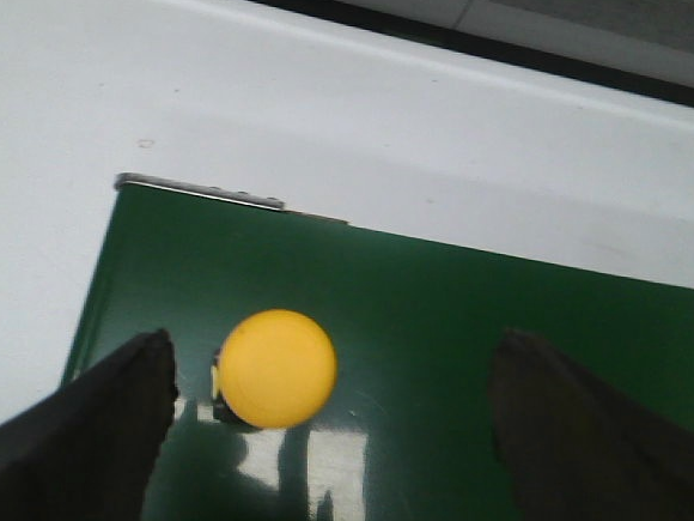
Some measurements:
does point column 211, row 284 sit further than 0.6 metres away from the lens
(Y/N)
N.

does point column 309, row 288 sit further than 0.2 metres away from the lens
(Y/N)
Y.

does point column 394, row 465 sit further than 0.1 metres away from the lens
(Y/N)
Y.

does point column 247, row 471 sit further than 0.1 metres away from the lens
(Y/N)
Y.

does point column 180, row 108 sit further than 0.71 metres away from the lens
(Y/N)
N.

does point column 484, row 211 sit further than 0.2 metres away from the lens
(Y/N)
Y.

